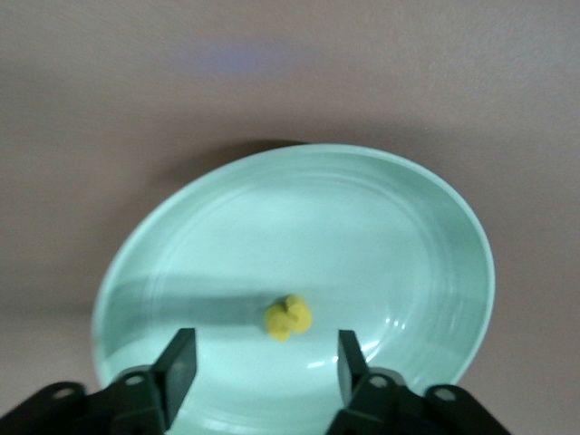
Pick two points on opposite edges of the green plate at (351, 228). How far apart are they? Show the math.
Real size ≈ 18.6 cm
Edge pixels: (101, 289), (493, 289)
Size in the image = 493 - 101 = 392 px
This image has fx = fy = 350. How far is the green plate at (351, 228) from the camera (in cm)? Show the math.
Distance from the camera = focal length × real size / size in the image = 350 × 18.6 / 392 = 16.6 cm
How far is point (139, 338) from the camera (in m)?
0.169
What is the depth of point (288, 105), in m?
0.153
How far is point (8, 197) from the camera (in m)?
0.149
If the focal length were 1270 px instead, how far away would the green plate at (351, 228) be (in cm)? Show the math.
Distance from the camera = focal length × real size / size in the image = 1270 × 18.6 / 392 = 60.3 cm
